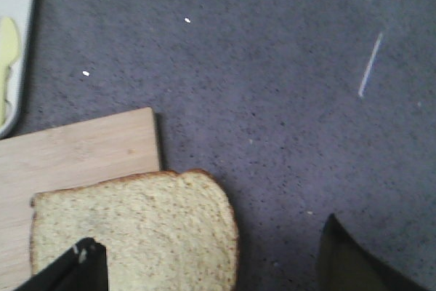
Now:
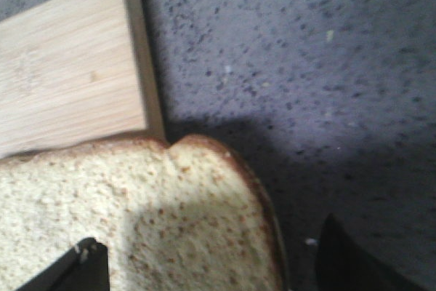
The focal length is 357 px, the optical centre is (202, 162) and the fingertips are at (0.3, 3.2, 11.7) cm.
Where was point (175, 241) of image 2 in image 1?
[182, 219]
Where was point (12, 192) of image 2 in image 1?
[71, 206]
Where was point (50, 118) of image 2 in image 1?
[96, 172]
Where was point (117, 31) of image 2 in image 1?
[147, 131]
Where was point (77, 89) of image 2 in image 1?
[118, 157]
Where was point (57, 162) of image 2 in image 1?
[111, 185]
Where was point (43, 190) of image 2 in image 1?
[97, 202]
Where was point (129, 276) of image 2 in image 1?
[152, 241]
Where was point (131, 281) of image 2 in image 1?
[153, 244]
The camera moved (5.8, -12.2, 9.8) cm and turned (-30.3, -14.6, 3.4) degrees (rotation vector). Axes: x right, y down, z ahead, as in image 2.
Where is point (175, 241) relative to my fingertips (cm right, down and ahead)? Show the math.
In image 1: (182, 219)
Lens distortion: small
With the camera's turn undone = (182, 219) rotated by (30.3, 14.6, -3.4) degrees = (275, 20)
Shift in y = 20 - 241 = -221 px
Pixels from centre = 20 - 162 = -142 px
Depth = (focal length × move down - pixels from centre × move ahead) / shift = (357 × (-12.2) - (-142) × 9.8) / (-221) = (-4355.4 - (-1391.6)) / (-221) = -2963.8 / (-221) = 13.4 cm
Right of the camera = (x - centre x) × depth / focal length = (175 - 202) × 13.4 / 357 = -1.0 cm
Down from the camera = (y - centre y) × depth / focal length = (241 - 162) × 13.4 / 357 = 3.0 cm
Offset = (right, down, depth) - fingertips = (-1.0, 3.0, 13.4) - (0.3, 3.2, 11.7) = (-1.3, -0.2, 1.7) cm
Would the fingertips close on that exact spot? no
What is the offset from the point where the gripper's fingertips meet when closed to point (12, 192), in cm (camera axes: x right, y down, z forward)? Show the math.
In image 1: (71, 206)
Lens distortion: small
With the camera's turn undone = (71, 206) rotated by (30.3, 14.6, -3.4) degrees = (160, 16)
Shift in y = 16 - 192 = -176 px
Pixels from centre = 16 - 162 = -146 px
Depth = (focal length × move down - pixels from centre × move ahead) / shift = (357 × (-12.2) - (-146) × 9.8) / (-176) = (-4355.4 - (-1430.8)) / (-176) = -2924.6 / (-176) = 16.6 cm
Right of the camera = (x - centre x) × depth / focal length = (12 - 202) × 16.6 / 357 = -8.8 cm
Down from the camera = (y - centre y) × depth / focal length = (192 - 162) × 16.6 / 357 = 1.4 cm
Offset = (right, down, depth) - fingertips = (-8.8, 1.4, 16.6) - (0.3, 3.2, 11.7) = (-9.1, -1.8, 4.9) cm
Would the fingertips close on that exact spot? no
